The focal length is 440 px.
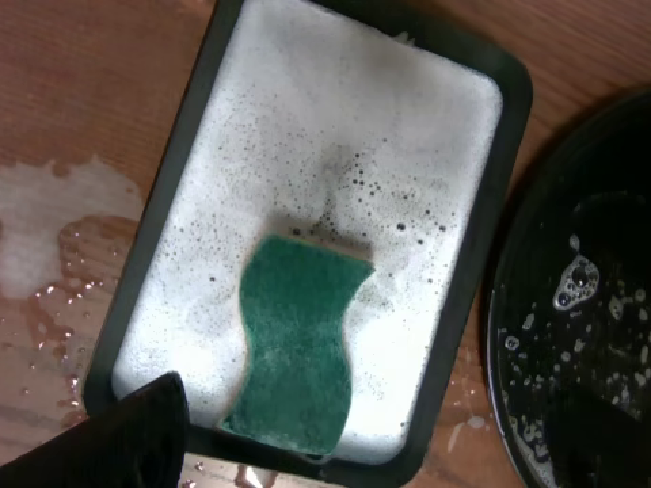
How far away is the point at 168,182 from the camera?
257 millimetres

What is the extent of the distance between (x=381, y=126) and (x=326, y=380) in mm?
159

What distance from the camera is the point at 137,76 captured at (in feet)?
0.885

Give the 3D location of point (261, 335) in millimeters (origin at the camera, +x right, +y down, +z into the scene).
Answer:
(-35, 51, 250)

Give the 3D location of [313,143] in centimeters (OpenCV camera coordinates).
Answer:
(-0.6, -6.2, 27.4)

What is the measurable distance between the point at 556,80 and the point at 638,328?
0.191 m

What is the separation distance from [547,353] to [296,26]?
0.895 feet

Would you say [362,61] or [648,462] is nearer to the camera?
[648,462]

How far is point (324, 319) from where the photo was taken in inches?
10.04

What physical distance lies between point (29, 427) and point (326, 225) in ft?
0.670

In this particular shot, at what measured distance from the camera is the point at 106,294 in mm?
268

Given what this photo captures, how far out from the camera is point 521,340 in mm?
292

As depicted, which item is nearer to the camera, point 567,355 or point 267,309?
point 267,309

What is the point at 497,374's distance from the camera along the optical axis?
286 mm

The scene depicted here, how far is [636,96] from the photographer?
29.2cm

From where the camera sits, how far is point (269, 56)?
270 millimetres

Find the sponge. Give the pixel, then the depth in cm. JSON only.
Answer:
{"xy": [299, 338], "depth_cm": 25.2}
